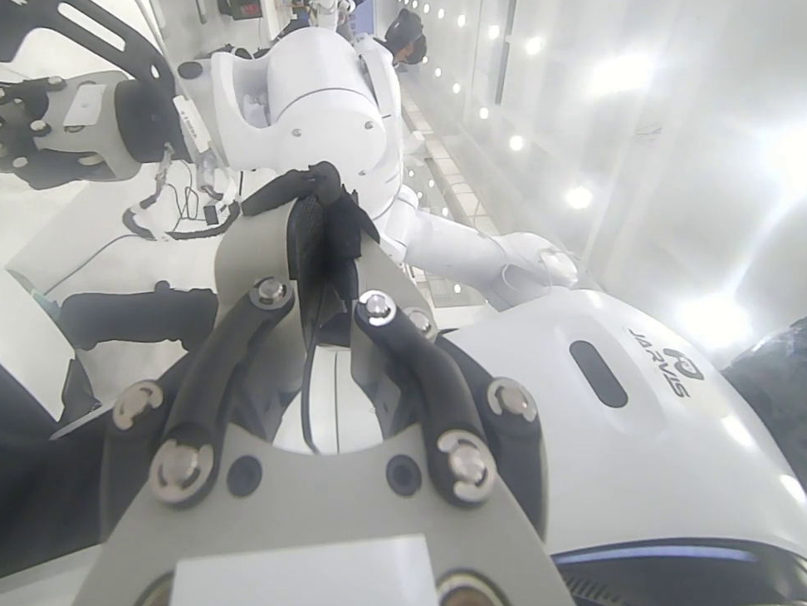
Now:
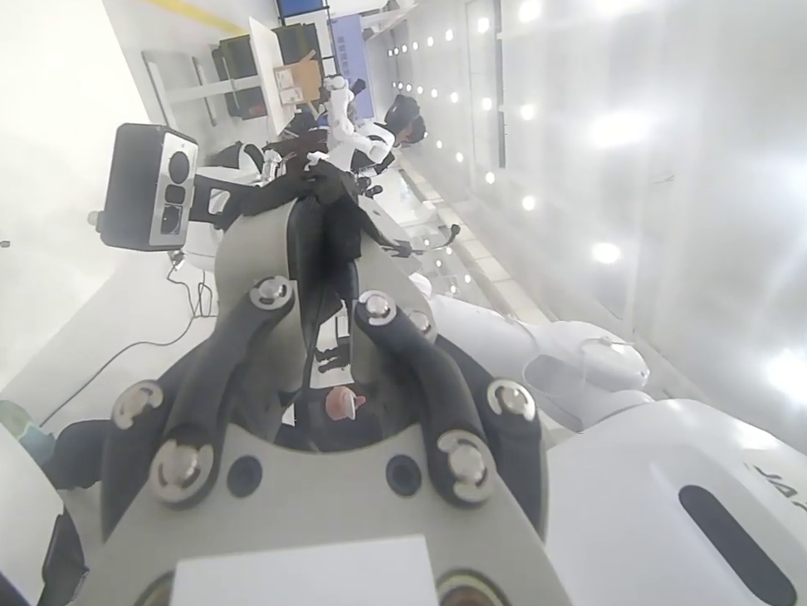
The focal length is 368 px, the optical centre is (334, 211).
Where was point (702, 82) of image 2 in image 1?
[714, 31]
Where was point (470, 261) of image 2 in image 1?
[450, 195]
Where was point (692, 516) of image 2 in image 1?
[576, 360]
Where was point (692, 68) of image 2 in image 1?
[708, 14]
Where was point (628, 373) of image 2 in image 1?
[562, 274]
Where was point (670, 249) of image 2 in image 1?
[638, 198]
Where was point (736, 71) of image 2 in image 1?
[750, 22]
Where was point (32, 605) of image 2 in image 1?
[56, 419]
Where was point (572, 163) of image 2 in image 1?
[567, 104]
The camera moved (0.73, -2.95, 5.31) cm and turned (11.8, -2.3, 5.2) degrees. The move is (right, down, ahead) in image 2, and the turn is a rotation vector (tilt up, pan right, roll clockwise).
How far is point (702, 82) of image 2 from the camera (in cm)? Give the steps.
In image 1: (714, 31)
Lens distortion: small
With the camera's turn undone = (714, 31) rotated by (-11.8, 2.3, -5.2) degrees = (698, 80)
Disparity in x = 698 - 702 = -4 px, too small to triangulate
Estimated depth ≈ 338.8 cm
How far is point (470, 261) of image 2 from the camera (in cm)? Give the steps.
In image 1: (450, 195)
Lens distortion: small
With the camera's turn undone = (450, 195) rotated by (-11.8, 2.3, -5.2) degrees = (469, 260)
Disparity in x = 469 - 470 = -1 px, too small to triangulate
Estimated depth ≈ 623.2 cm
